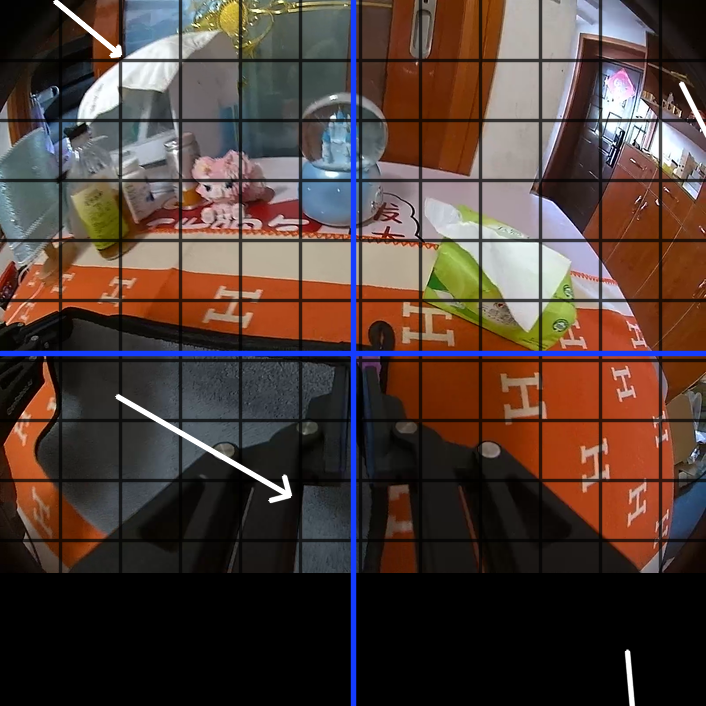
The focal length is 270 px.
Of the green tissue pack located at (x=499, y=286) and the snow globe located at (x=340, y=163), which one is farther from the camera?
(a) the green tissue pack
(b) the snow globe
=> (b)
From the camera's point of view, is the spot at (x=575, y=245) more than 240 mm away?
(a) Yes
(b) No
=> (a)
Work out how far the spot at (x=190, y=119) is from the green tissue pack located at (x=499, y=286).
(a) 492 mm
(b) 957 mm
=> (a)
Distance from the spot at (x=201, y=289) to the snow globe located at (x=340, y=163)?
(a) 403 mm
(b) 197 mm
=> (b)
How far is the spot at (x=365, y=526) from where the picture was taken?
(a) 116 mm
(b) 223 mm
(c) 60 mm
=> (a)
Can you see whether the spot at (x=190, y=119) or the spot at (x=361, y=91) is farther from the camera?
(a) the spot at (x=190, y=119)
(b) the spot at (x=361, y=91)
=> (b)
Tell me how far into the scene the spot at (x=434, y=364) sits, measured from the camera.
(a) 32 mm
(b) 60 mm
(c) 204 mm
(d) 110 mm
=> (c)
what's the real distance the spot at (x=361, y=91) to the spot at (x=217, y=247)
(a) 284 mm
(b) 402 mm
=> (b)
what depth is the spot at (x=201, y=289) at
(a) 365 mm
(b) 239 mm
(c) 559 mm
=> (b)
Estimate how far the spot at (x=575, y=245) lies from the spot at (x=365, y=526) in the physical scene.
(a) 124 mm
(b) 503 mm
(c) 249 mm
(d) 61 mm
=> (b)
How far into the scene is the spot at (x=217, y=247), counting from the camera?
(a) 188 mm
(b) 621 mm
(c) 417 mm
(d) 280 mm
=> (d)
